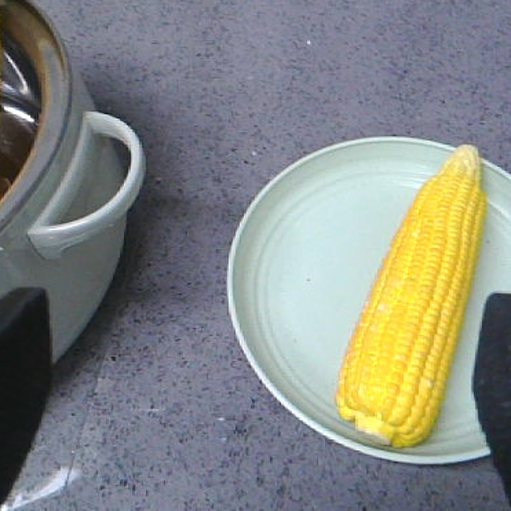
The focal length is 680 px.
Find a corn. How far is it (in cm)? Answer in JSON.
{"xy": [400, 353], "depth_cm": 33.1}
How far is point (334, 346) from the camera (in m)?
0.376
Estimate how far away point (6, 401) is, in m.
0.101
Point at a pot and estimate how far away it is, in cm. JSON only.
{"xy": [51, 233], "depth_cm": 29.2}
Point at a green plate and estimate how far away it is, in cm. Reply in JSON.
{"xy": [314, 236], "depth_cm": 41.7}
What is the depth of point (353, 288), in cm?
39.8
